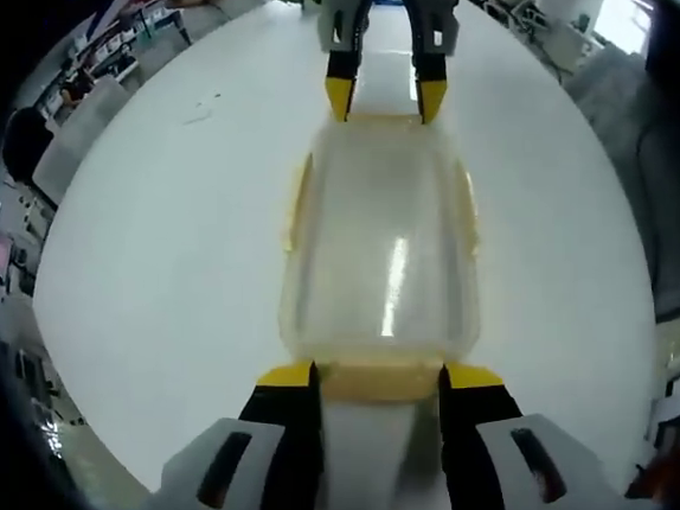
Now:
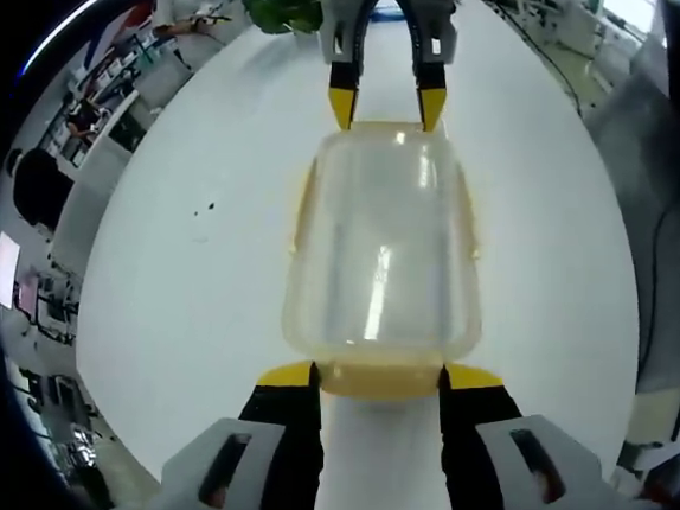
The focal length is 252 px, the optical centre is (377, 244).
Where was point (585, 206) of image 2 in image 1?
[557, 116]
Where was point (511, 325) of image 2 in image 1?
[506, 166]
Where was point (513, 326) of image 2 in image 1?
[508, 167]
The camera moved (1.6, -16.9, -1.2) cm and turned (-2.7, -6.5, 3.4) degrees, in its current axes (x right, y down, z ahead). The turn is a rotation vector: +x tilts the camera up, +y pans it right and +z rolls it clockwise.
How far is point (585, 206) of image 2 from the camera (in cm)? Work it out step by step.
Same point in image 1: (557, 116)
Lens distortion: too large to triangulate
Estimated depth ≈ 23.5 cm
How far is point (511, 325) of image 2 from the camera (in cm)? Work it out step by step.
Same point in image 1: (506, 166)
Lens distortion: too large to triangulate
Estimated depth ≈ 20.4 cm
